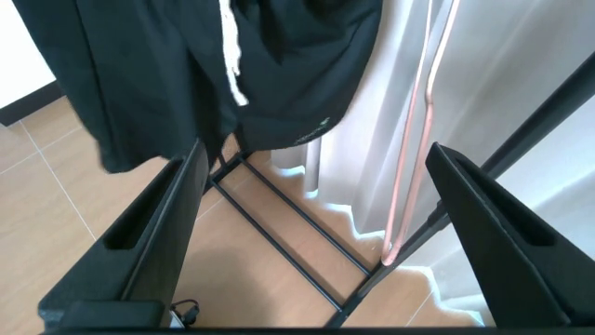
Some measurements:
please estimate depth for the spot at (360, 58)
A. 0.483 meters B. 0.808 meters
A. 0.483 meters
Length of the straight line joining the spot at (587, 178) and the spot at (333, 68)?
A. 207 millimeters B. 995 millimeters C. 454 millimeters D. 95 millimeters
C. 454 millimeters
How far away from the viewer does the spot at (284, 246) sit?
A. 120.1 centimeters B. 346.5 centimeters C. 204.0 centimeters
A. 120.1 centimeters
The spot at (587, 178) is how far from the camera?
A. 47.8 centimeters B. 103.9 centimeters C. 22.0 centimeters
A. 47.8 centimeters
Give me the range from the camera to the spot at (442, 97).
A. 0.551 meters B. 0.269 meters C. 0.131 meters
A. 0.551 meters
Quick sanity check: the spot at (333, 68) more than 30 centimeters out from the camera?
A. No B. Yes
B. Yes
